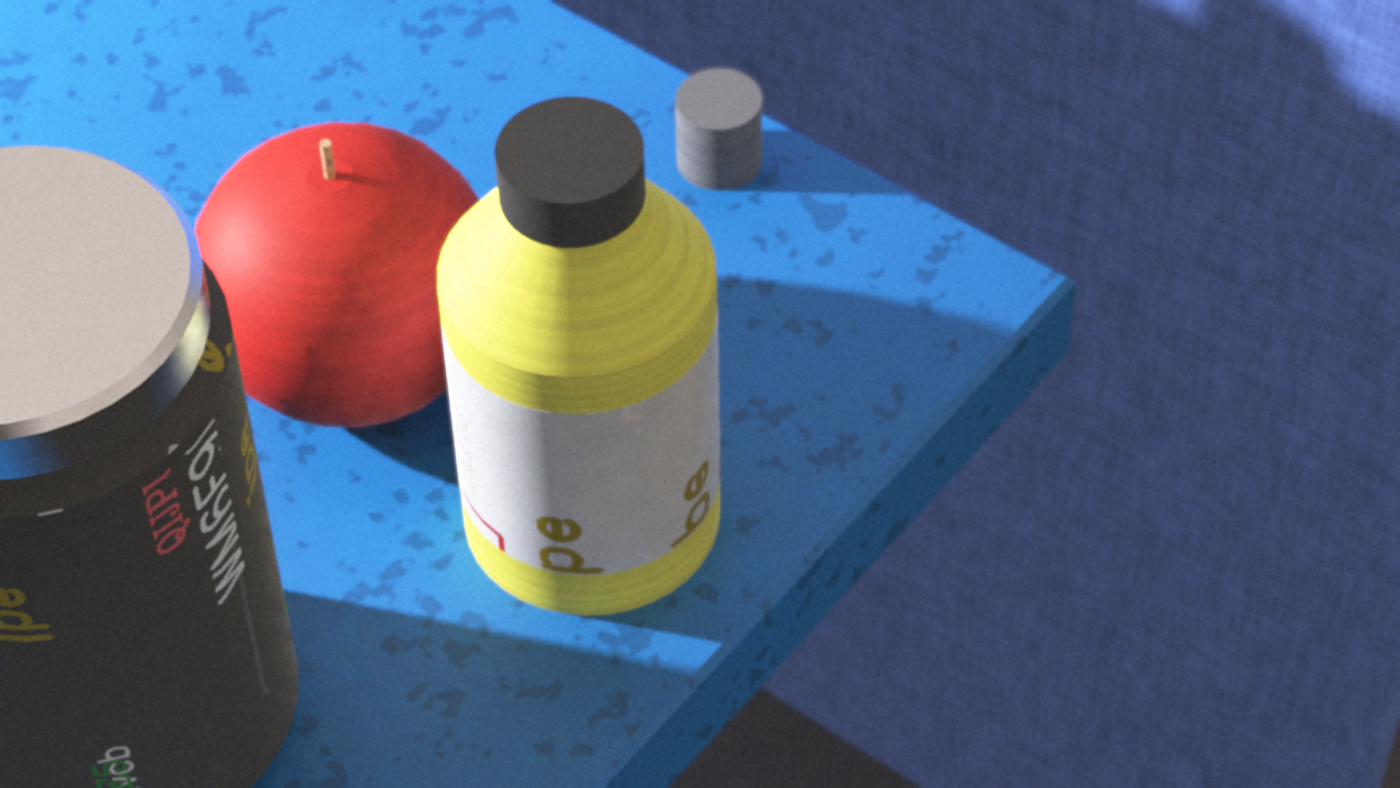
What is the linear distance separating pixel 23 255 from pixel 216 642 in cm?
9.1

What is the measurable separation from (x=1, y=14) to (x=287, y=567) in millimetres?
204

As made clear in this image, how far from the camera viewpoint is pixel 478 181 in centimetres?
78.7

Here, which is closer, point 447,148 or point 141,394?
point 141,394

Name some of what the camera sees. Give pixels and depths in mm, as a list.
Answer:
- cylinder (719, 129): 768 mm

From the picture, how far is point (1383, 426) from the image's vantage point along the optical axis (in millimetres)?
1185

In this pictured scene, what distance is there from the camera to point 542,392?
643 millimetres

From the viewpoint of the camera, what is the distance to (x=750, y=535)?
2.344ft

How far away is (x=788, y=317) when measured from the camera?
75.7cm

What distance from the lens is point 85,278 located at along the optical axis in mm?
579

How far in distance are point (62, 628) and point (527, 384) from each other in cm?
10.8

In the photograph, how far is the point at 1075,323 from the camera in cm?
126.5

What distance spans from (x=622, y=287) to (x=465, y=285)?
3.4 centimetres

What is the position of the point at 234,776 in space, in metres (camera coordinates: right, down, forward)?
(-0.097, 0.080, 0.657)

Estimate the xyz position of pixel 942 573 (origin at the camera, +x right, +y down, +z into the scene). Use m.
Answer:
(0.112, 0.083, 1.448)

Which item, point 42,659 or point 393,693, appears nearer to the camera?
point 42,659

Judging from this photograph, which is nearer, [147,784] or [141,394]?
[141,394]

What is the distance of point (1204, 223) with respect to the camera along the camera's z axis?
1176mm
